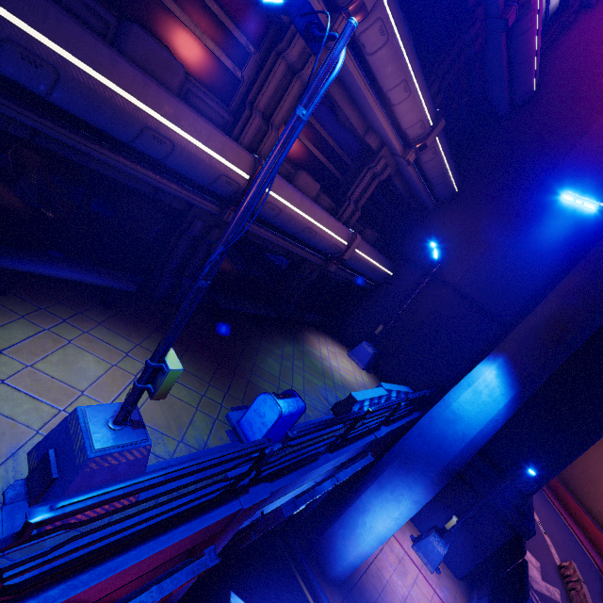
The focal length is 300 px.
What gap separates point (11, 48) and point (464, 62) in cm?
1315

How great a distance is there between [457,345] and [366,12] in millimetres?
12674

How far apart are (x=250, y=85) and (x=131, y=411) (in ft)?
23.7

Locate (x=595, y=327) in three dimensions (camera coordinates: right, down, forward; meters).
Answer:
(8.84, 0.78, 9.05)

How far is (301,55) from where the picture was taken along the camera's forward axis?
6.93 m

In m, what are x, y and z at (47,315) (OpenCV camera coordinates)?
(-4.90, 0.26, 5.81)

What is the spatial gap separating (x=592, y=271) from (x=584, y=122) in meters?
6.79

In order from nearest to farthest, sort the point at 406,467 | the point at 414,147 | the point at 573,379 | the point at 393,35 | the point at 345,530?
the point at 393,35 → the point at 406,467 → the point at 345,530 → the point at 414,147 → the point at 573,379

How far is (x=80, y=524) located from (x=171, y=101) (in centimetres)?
623

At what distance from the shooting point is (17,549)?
3.06 metres

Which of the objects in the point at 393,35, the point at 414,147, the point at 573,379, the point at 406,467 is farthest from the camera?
the point at 573,379

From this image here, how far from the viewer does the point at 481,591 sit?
39.3 ft

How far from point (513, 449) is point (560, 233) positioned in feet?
30.2

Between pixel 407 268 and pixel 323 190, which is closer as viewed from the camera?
pixel 323 190

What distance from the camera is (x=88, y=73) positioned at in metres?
4.51

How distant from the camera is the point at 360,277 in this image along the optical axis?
557 inches

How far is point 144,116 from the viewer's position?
17.1 feet

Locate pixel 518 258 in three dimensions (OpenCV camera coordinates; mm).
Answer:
(9285, -1833, 12891)

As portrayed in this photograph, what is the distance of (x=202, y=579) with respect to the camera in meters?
7.64

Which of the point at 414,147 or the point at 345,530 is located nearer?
the point at 345,530

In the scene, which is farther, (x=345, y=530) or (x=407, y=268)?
(x=407, y=268)

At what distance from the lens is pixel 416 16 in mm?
8672

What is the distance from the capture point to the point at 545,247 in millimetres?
12703
